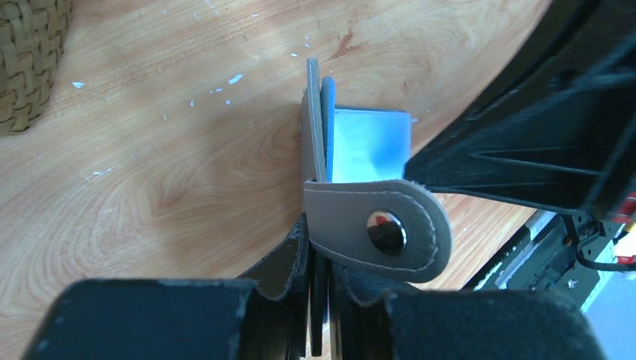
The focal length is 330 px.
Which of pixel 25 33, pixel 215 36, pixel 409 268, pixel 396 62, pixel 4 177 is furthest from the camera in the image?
pixel 396 62

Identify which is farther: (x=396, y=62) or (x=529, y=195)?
(x=396, y=62)

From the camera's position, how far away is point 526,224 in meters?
0.30

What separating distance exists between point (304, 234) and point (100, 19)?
13.7 centimetres

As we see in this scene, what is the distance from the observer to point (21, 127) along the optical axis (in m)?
0.13

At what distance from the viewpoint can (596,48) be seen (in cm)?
10.4

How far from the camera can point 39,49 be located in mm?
114

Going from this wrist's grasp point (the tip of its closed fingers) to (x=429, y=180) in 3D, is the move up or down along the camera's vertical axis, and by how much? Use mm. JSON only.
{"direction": "up", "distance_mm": 19}

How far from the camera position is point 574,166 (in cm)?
13.5

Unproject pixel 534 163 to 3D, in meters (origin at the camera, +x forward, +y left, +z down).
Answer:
(0.140, -0.092, -0.008)

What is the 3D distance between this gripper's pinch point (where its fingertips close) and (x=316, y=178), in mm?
40

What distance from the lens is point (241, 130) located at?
17.6cm

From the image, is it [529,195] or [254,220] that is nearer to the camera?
[529,195]

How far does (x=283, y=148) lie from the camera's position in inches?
7.37

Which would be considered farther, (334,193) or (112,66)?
(112,66)

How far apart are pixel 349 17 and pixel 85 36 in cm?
14.3

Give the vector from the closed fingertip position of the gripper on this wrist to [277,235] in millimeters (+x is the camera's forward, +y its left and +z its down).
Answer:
(38, 25, 13)

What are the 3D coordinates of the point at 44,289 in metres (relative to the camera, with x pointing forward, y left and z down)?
(0.140, 0.122, 0.046)

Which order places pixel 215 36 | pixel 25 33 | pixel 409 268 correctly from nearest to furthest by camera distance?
pixel 409 268 < pixel 25 33 < pixel 215 36

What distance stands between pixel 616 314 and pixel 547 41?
407 mm

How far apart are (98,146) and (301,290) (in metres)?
0.13

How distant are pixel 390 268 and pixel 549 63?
4.07 inches

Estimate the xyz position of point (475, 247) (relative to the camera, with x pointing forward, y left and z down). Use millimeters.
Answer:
(262, -123, 52)

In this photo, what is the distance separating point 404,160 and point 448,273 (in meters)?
0.10

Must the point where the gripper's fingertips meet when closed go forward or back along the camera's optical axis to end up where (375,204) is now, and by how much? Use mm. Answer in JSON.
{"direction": "back", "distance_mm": 74}

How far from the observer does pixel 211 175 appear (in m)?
0.17

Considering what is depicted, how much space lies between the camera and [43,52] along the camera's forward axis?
11.7 centimetres
